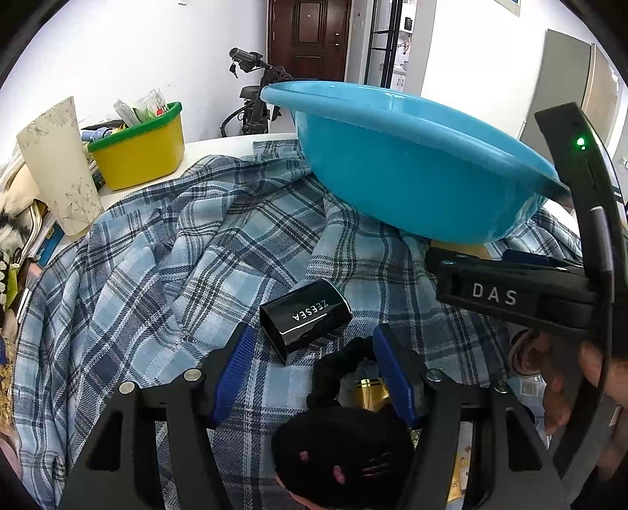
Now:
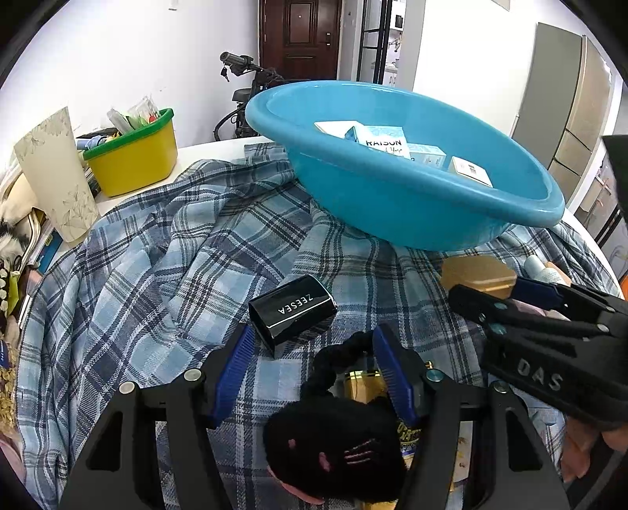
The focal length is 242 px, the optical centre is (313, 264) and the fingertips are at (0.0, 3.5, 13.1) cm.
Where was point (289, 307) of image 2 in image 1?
[304, 314]
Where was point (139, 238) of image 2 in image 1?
[143, 234]
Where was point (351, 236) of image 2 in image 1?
[366, 234]
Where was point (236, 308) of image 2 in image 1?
[244, 310]
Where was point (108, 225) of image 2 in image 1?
[111, 220]
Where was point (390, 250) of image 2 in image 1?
[403, 253]
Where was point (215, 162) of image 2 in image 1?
[224, 158]
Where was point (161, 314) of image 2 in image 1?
[166, 315]
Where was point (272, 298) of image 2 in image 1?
[285, 303]
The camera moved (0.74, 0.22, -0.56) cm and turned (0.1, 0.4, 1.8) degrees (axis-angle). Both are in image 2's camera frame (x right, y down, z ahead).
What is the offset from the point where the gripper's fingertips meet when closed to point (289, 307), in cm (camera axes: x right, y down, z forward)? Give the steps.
Match in image 1: (304, 314)
Lens distortion: small
Corrected for the turn = (304, 314) rotated by (-0.1, -0.4, -1.8) degrees = (304, 315)
Parallax in x = 304 - 289 = 15 px
Pixels from centre = 304 - 313 = -9 px
Depth = (focal length * move right - pixels from centre * move ahead) / parallax = (242 * 0.74 - (-9) * (-0.56)) / 15 = (179.08 - 5.04) / 15 = 174.04 / 15 = 11.6 cm
Right of the camera = (x - centre x) * depth / focal length = (289 - 313) * 11.6 / 242 = -1.2 cm
Down from the camera = (y - centre y) * depth / focal length = (307 - 264) * 11.6 / 242 = 2.1 cm
From the fingertips = (right, down, depth) - fingertips = (-1.2, 2.1, 11.6) - (0.0, 3.5, 13.1) = (-1.2, -1.4, -1.5) cm
Between the fingers? maybe
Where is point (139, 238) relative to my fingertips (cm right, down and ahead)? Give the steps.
Match in image 1: (143, 234)
Lens distortion: too large to triangulate
Depth by eye ≈ 16.6 cm
Right of the camera ≈ -14.9 cm
Down from the camera ≈ -2.3 cm
From the fingertips = (right, down, depth) - fingertips = (-14.9, -2.3, 16.6) - (0.0, 3.5, 13.1) = (-14.9, -5.8, 3.5) cm
Between the fingers? no
